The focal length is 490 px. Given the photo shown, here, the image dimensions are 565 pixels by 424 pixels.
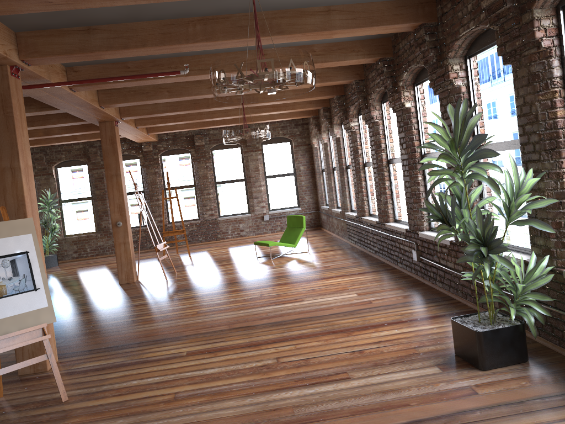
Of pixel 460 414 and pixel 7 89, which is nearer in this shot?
pixel 460 414

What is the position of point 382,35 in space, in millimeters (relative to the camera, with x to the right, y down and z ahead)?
(1345, -2071, 6563)

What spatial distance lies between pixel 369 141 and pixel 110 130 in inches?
192

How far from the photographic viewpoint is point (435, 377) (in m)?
3.73

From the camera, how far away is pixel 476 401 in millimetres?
3297

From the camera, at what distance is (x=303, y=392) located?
374 centimetres

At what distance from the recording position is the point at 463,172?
3.71 meters

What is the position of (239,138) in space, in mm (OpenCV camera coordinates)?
(-674, -797, 7707)

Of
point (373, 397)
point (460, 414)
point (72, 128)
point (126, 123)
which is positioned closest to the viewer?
point (460, 414)

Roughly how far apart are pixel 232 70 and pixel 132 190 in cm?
1149

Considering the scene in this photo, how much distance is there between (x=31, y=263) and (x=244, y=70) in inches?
101

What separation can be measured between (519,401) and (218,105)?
742 centimetres

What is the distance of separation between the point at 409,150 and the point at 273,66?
384cm

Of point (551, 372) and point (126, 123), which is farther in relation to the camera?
point (126, 123)

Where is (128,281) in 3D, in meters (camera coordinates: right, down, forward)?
(-2.92, 1.75, 9.27)

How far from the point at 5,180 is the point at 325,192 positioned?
392 inches

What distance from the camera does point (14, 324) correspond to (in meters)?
4.03

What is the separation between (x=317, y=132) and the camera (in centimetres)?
1274

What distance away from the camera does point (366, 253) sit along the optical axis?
9470 millimetres

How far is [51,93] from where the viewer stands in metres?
6.32

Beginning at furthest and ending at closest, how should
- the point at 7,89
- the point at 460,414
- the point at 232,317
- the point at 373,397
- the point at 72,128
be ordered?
1. the point at 72,128
2. the point at 232,317
3. the point at 7,89
4. the point at 373,397
5. the point at 460,414

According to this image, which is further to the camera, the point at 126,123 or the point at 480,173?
the point at 126,123

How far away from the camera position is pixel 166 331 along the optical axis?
581 centimetres
